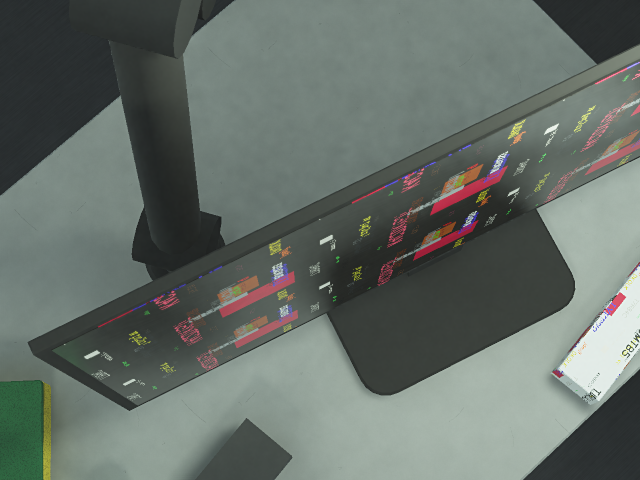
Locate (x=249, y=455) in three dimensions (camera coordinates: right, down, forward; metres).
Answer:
(-0.062, 0.188, 1.122)

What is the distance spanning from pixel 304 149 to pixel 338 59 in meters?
0.096

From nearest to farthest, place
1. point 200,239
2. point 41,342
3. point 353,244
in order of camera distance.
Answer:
point 41,342 → point 353,244 → point 200,239

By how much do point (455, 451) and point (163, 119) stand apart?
0.478 metres

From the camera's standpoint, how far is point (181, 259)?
1.075 meters

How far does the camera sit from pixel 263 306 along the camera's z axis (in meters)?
0.905

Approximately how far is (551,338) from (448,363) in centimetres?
10.0

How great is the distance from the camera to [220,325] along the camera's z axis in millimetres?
894

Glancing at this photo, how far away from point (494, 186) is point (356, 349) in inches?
12.51

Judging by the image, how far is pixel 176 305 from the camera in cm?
76.0

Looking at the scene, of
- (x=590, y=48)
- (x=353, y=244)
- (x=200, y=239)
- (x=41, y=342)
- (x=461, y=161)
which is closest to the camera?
(x=41, y=342)

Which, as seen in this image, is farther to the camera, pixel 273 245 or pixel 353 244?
pixel 353 244

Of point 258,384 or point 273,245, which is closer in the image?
point 273,245

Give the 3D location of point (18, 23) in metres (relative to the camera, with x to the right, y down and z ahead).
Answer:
(-0.457, -0.328, 1.946)

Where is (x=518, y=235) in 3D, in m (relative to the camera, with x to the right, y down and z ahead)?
(0.185, -0.004, 1.196)

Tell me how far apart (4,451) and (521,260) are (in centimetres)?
49.7

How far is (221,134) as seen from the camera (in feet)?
4.025

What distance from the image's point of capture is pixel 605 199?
1214mm

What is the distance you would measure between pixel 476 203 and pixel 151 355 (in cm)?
25.8

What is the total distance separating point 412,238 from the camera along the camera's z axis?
93.9 centimetres

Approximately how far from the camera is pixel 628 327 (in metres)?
1.149

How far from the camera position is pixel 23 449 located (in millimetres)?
1124

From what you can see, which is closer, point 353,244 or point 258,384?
point 353,244
